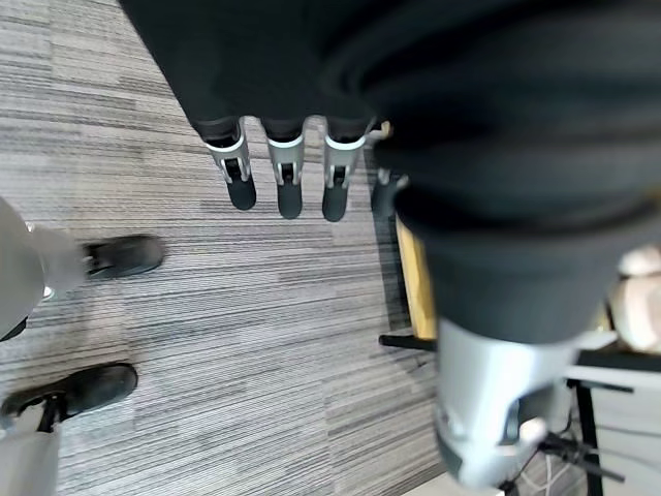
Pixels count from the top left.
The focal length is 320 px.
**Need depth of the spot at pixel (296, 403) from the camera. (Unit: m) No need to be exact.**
0.68 metres

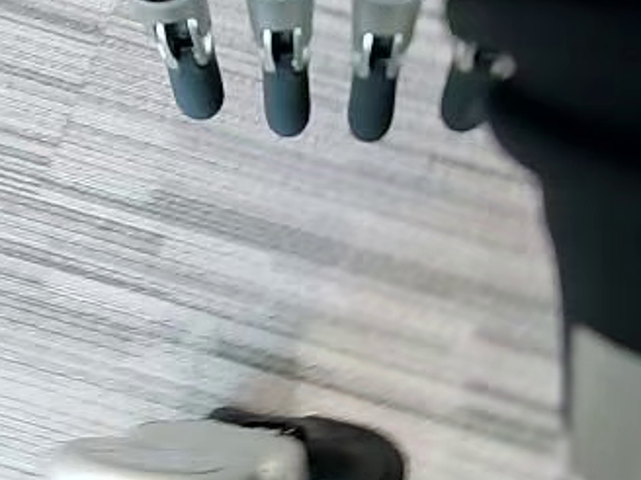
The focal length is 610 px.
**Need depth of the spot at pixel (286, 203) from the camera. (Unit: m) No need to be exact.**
0.58 metres

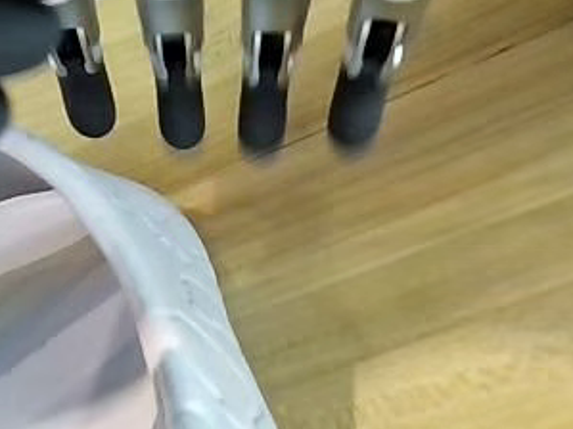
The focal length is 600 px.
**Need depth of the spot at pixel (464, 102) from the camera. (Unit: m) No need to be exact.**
0.22 metres

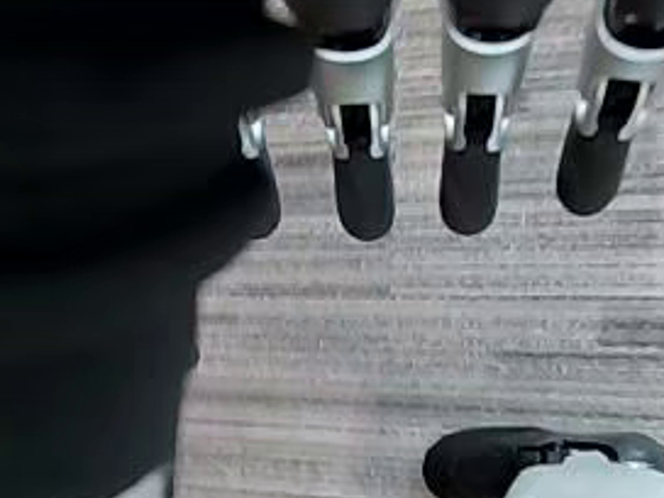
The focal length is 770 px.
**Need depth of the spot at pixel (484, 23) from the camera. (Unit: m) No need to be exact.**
0.14 metres

